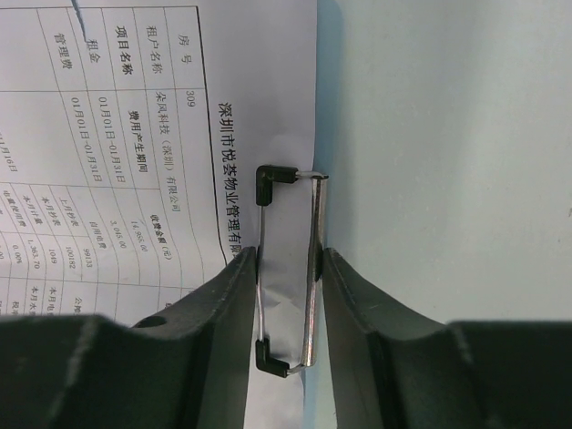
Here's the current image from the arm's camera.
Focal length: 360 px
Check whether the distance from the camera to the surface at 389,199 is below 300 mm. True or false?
true
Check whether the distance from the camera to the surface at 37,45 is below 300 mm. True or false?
true
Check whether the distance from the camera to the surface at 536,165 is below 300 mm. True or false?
true
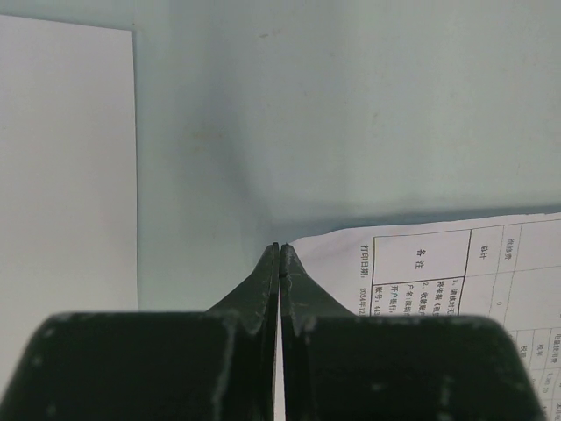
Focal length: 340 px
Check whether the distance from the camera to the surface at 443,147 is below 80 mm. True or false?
false
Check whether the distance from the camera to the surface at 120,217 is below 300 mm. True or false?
true
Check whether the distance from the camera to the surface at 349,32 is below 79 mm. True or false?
false
